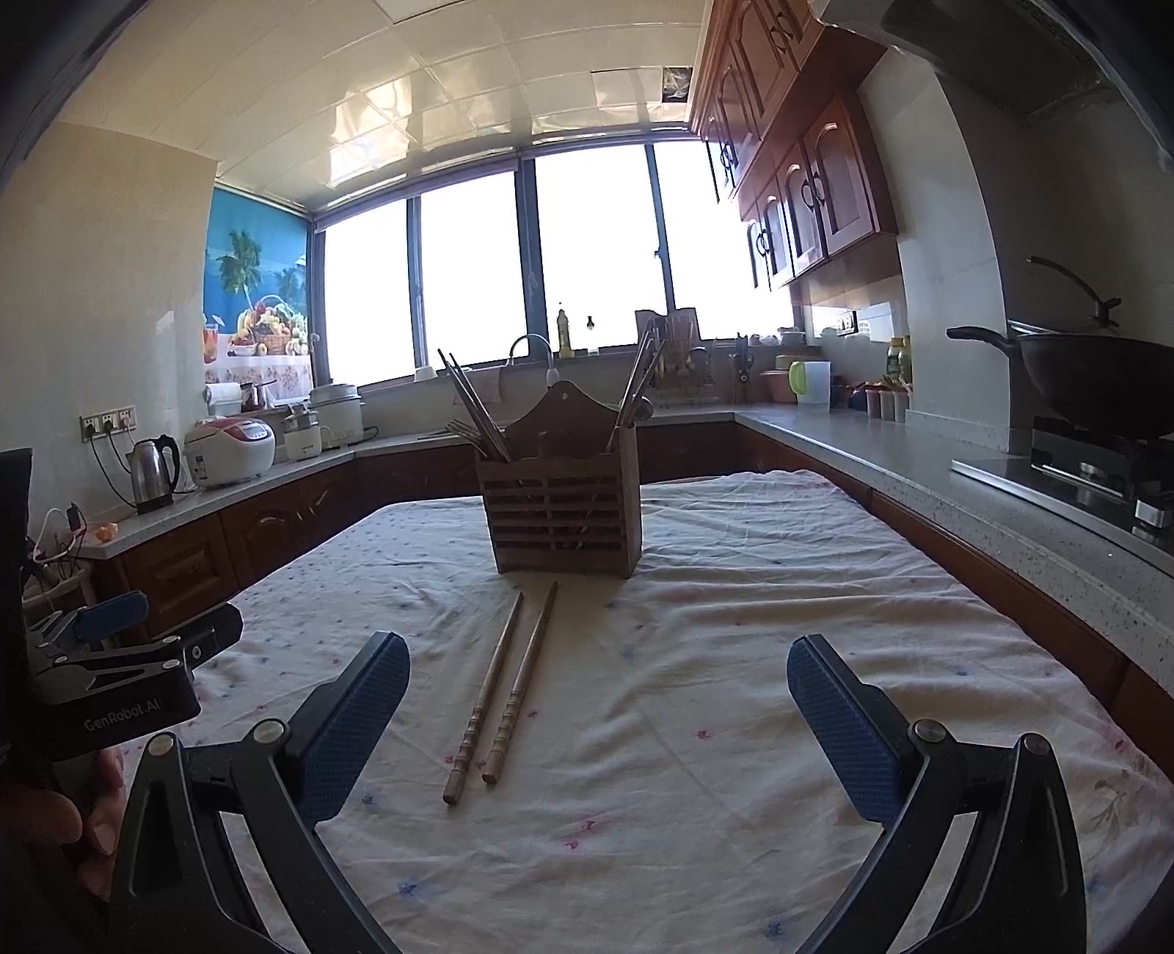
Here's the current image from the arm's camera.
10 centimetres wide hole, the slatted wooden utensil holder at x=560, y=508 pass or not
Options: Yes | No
No
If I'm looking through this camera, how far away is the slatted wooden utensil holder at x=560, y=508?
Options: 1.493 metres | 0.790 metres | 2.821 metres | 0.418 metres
0.418 metres
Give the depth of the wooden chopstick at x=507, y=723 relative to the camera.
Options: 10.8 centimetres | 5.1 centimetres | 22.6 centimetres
22.6 centimetres
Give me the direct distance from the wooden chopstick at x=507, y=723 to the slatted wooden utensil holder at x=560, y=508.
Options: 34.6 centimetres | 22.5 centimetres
22.5 centimetres
